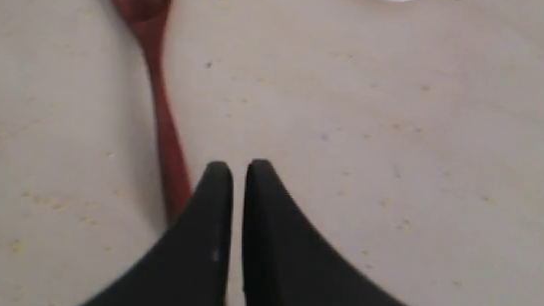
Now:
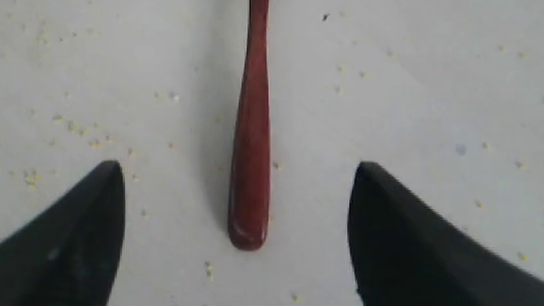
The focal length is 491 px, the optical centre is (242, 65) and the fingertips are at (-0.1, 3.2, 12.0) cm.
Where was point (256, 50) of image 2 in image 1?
[160, 102]
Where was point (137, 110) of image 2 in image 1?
[84, 172]
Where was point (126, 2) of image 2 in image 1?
[56, 92]
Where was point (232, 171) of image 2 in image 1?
[163, 196]
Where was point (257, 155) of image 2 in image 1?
[178, 180]
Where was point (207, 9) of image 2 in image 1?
[118, 82]
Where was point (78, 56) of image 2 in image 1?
[30, 143]
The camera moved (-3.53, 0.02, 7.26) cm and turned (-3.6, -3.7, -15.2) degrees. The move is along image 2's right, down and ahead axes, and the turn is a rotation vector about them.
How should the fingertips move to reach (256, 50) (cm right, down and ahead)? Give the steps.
In image 1: (160, 102)
Lens distortion: small
Without the rotation = (160, 102) rotated by (3.6, 3.7, 15.2) degrees = (189, 53)
Parallax in x = 189 - 256 = -67 px
Pixels from centre = 189 - 242 = -53 px
Depth = (focal length · move right - pixels from centre · move ahead) / parallax = (491 · (-3.53) - (-53) · 7.26) / (-67) = (-1733.23 - (-384.78)) / (-67) = -1348.45 / (-67) = 20.1 cm
Right of the camera = (x - centre x) · depth / focal length = (256 - 242) · 20.1 / 491 = 0.6 cm
Down from the camera = (y - centre y) · depth / focal length = (50 - 65) · 20.1 / 491 = -0.6 cm
From the fingertips = (right, down, depth) - fingertips = (0.6, -0.6, 20.1) - (-0.1, 3.2, 12.0) = (0.7, -3.8, 8.1) cm
If I closed now, would that point be between the fingertips? no
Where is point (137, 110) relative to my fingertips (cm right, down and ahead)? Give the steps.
In image 1: (84, 172)
Lens distortion: small
Without the rotation = (84, 172) rotated by (3.6, 3.7, 15.2) degrees = (102, 99)
Parallax in x = 102 - 137 = -35 px
Pixels from centre = 102 - 242 = -140 px
Depth = (focal length · move right - pixels from centre · move ahead) / parallax = (491 · (-3.53) - (-140) · 7.26) / (-35) = (-1733.23 - (-1016.4)) / (-35) = -716.83 / (-35) = 20.5 cm
Right of the camera = (x - centre x) · depth / focal length = (137 - 242) · 20.5 / 491 = -4.4 cm
Down from the camera = (y - centre y) · depth / focal length = (110 - 65) · 20.5 / 491 = 1.9 cm
From the fingertips = (right, down, depth) - fingertips = (-4.4, 1.9, 20.5) - (-0.1, 3.2, 12.0) = (-4.3, -1.3, 8.5) cm
If I closed now, would that point be between the fingertips? no
